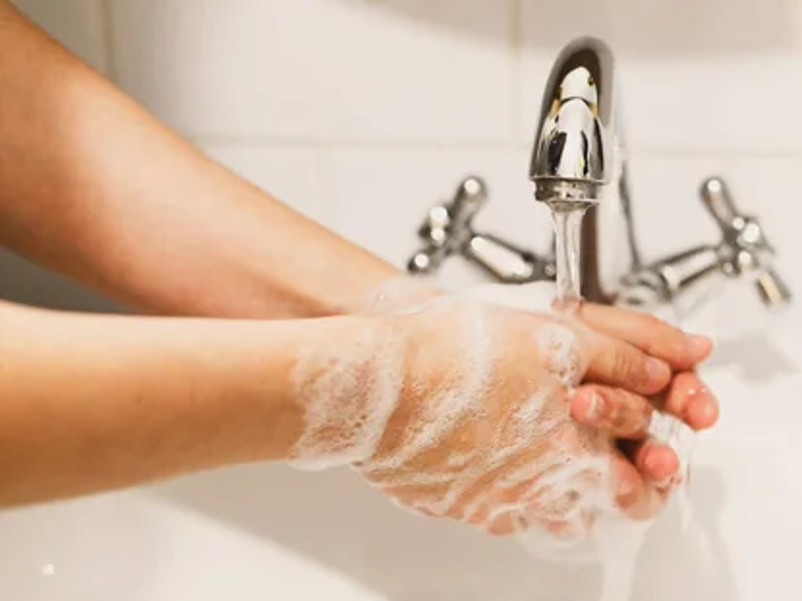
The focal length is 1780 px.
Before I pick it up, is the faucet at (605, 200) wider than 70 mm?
Yes.
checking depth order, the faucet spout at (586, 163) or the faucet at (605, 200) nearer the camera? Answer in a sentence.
In the depth comparison of the faucet spout at (586, 163) and the faucet at (605, 200), the closer one is the faucet spout.
